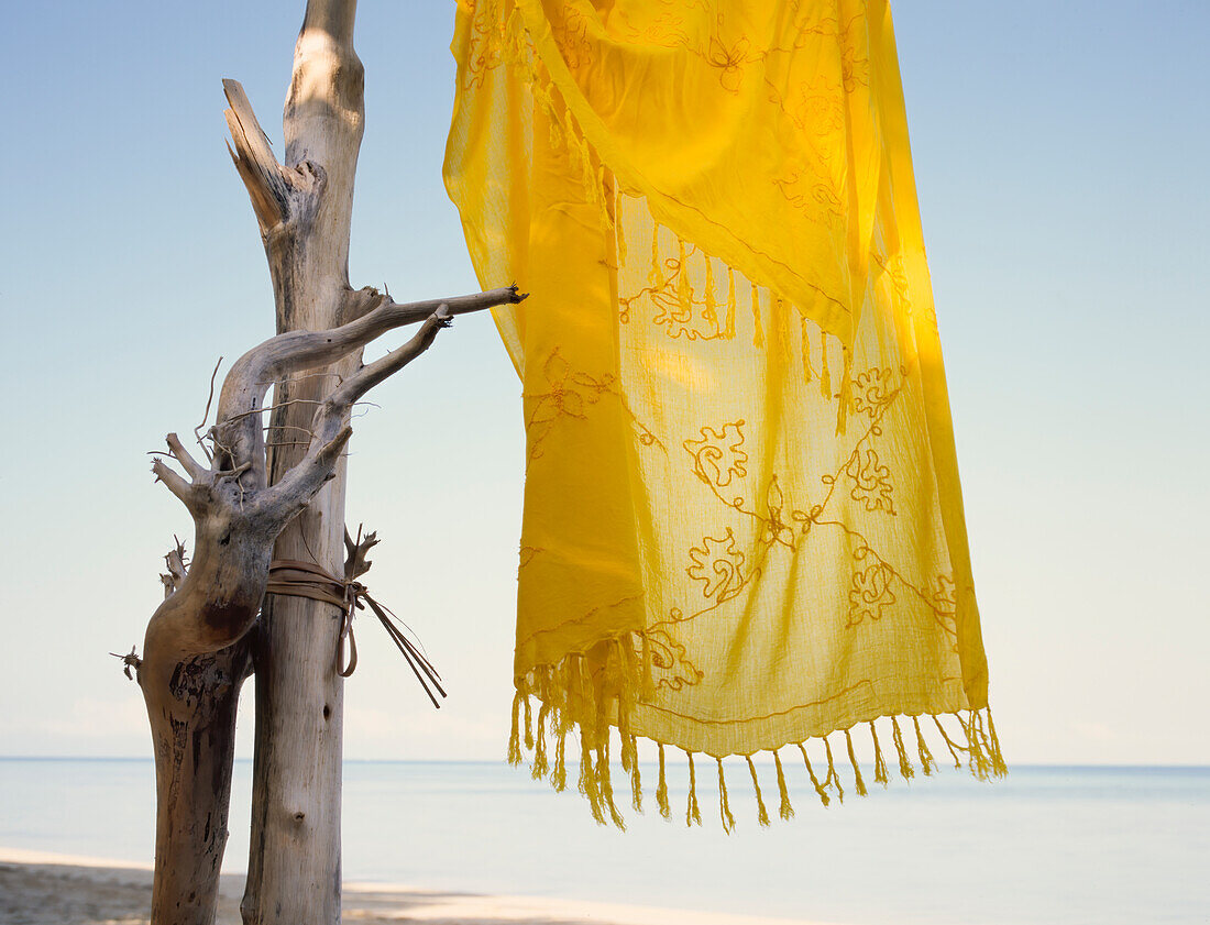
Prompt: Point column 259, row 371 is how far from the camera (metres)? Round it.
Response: 1.45 m

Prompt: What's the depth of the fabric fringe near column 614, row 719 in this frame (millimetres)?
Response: 1450 mm

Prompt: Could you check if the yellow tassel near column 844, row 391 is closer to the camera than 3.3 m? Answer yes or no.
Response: yes

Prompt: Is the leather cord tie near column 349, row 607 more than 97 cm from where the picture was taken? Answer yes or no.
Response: yes

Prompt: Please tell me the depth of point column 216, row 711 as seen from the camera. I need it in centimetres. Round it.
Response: 148 cm

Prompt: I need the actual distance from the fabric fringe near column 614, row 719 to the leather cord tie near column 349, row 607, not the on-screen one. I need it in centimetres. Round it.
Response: 34 cm

